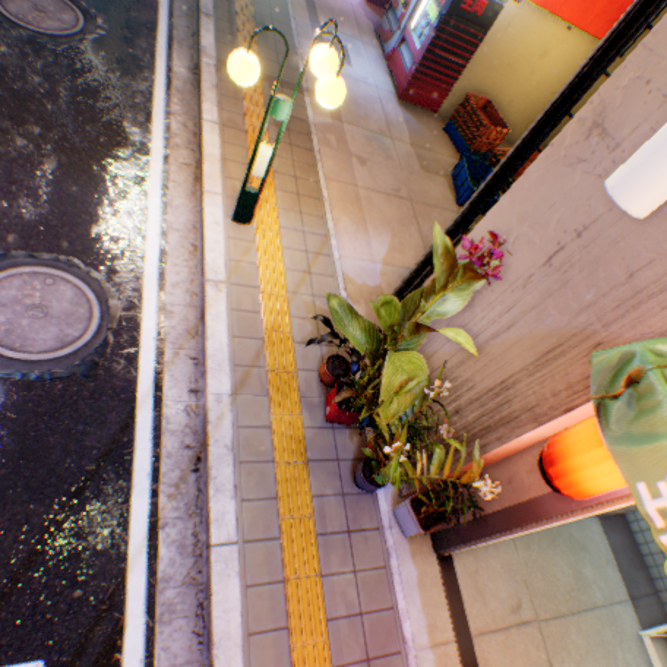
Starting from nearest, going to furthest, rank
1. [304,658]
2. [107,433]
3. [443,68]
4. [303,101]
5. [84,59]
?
[304,658], [107,433], [84,59], [303,101], [443,68]

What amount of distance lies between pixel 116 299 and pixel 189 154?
2578 mm

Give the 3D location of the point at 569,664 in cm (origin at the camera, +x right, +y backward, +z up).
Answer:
(239, -447, -335)

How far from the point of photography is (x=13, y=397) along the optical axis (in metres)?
4.04

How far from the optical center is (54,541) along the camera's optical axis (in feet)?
11.8

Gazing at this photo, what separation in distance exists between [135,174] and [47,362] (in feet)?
8.94

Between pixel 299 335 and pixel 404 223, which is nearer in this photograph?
pixel 299 335

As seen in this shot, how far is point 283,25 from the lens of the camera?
354 inches

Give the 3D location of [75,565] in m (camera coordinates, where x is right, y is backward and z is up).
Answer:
(-1.98, -3.56, -1.80)

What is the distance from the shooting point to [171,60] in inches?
292

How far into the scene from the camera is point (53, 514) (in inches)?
145

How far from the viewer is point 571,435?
9.48ft

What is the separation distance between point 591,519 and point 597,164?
452 centimetres

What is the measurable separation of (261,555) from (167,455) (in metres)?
1.23

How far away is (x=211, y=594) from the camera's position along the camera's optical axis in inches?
143

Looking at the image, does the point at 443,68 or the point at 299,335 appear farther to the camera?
the point at 443,68

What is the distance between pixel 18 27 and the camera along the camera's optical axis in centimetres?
647

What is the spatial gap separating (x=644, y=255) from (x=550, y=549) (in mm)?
3855

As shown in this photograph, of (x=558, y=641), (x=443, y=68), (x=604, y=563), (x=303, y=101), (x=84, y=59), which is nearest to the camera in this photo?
(x=558, y=641)

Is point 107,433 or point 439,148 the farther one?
point 439,148

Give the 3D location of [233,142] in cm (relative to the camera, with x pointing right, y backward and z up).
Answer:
(-137, -666, 260)

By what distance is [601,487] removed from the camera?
2.76 metres

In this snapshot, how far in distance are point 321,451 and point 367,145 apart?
553 cm
